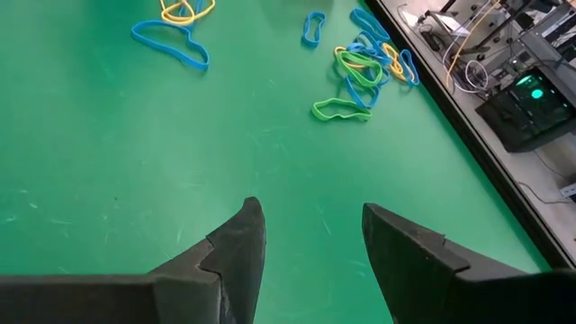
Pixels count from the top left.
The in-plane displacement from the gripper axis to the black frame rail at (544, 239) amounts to 30 centimeters to the right and 16 centimeters down.
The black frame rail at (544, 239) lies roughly 39 centimeters from the fingertips.
